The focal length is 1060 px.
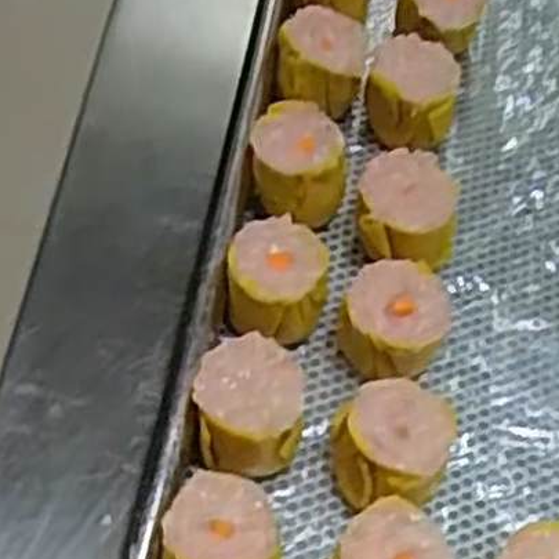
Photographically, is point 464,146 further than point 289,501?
Yes

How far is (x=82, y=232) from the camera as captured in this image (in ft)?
1.37

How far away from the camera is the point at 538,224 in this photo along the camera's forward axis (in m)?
0.41

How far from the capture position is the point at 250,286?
348 mm

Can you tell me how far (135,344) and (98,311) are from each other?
24mm

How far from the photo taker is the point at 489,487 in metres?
0.35

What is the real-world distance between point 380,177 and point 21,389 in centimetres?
14.6

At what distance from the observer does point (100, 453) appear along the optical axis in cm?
35.1

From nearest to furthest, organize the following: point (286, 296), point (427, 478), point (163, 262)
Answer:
point (427, 478)
point (286, 296)
point (163, 262)

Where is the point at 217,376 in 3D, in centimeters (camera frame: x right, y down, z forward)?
(-1.9, 3.0, 33.2)

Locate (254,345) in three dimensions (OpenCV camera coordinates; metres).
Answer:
(-0.008, 0.021, 0.340)

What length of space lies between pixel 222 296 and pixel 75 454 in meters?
0.07

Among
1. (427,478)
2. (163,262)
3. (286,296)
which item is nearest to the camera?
(427,478)

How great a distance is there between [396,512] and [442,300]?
0.261 feet

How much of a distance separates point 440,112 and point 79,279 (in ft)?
0.50

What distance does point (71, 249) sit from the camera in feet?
1.35

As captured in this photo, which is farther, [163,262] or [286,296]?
[163,262]

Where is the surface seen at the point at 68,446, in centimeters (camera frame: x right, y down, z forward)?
(-6.9, 5.5, 35.4)

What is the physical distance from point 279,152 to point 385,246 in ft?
0.18

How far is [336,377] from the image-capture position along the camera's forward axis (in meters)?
0.37

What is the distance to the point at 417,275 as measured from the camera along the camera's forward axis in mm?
359

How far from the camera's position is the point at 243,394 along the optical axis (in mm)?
328

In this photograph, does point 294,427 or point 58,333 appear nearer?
point 294,427
